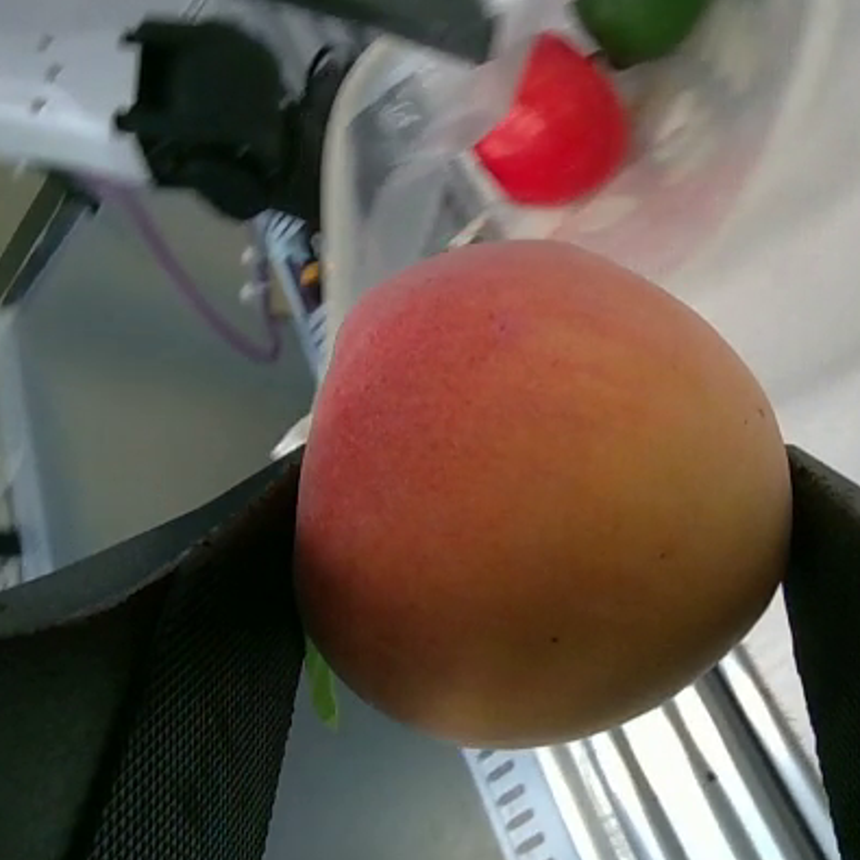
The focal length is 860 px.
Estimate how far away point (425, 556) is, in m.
0.10
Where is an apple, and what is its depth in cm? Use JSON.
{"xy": [556, 123], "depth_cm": 40.1}
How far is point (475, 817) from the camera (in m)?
0.42
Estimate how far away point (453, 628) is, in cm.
10.4
